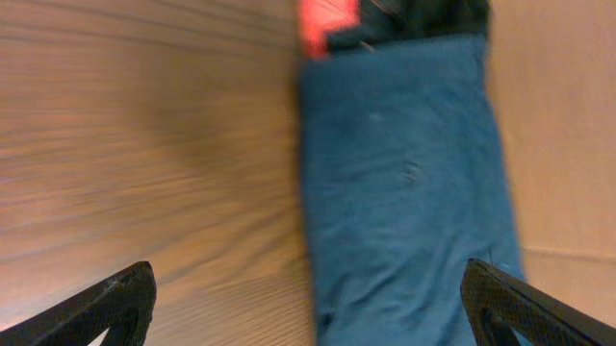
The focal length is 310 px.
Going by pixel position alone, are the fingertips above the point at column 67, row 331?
Yes.
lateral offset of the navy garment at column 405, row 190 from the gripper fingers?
Maybe 0.092 m to the right.
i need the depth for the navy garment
Maybe 0.289 m.
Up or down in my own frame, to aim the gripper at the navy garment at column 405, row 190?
You'd move down.
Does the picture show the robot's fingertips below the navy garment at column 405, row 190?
Yes.
